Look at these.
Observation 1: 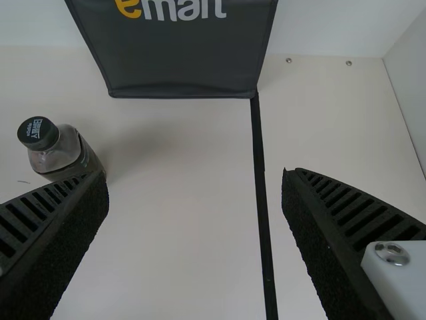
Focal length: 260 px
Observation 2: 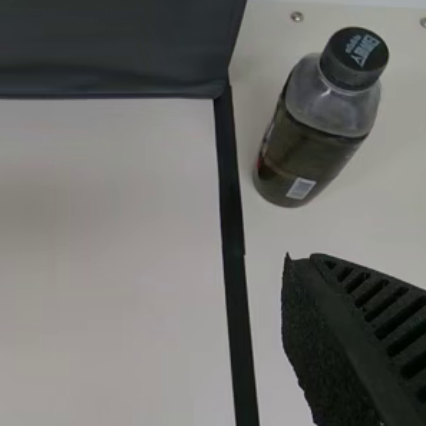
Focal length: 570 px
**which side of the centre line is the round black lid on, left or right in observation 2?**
right

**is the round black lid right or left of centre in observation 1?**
left

